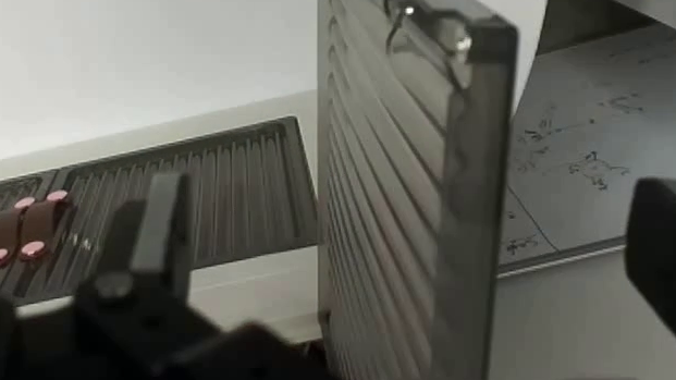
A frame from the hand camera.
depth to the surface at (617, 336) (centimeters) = 82.4
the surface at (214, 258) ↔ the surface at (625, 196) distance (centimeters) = 69.3
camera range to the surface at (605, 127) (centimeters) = 117.1
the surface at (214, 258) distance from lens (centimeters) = 46.0
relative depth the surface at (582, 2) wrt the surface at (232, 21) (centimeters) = 75.7
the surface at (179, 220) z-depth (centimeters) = 13.9
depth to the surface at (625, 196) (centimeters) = 101.4
